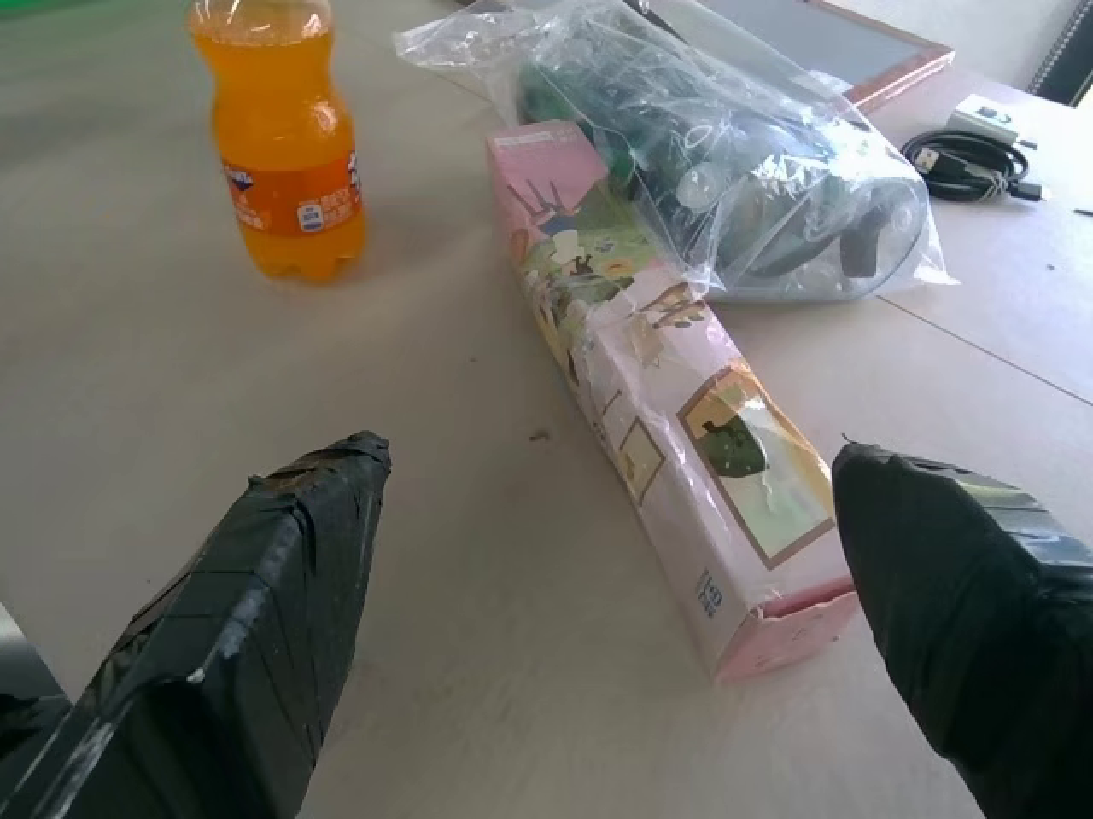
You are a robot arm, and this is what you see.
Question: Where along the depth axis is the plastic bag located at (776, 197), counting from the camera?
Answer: 26.9 cm from the camera.

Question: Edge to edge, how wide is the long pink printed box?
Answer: roughly 5.8 cm

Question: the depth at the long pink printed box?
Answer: Approximately 19.2 cm.

